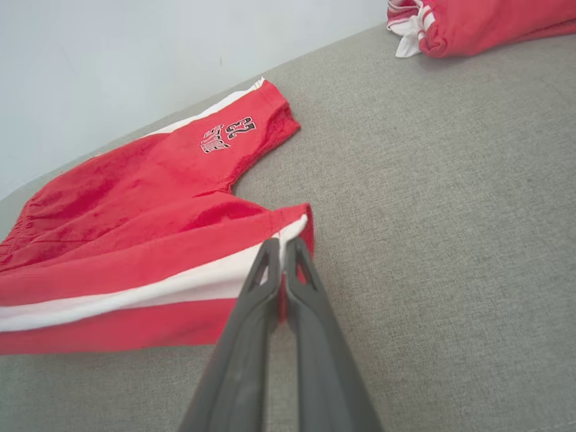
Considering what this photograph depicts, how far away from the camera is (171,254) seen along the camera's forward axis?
153 mm

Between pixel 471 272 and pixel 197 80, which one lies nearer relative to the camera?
pixel 471 272

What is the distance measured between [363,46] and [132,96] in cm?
49.7

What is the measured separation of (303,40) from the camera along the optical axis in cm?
58.3

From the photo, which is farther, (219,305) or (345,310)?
(345,310)

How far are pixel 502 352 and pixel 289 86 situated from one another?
0.337 m

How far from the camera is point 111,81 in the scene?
61.4 cm

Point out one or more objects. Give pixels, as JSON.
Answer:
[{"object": "garment", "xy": [136, 239]}]

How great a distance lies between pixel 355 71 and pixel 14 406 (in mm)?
450

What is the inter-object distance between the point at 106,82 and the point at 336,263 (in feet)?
2.154

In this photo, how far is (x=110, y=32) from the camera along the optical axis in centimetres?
55.5

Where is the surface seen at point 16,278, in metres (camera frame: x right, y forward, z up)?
(-0.166, 0.173, -0.038)

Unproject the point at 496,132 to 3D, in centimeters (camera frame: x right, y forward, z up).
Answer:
(15.2, 21.2, 6.1)

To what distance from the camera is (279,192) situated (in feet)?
0.814

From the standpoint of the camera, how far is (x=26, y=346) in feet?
0.579

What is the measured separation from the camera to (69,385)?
213mm

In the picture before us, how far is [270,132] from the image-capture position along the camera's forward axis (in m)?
0.289
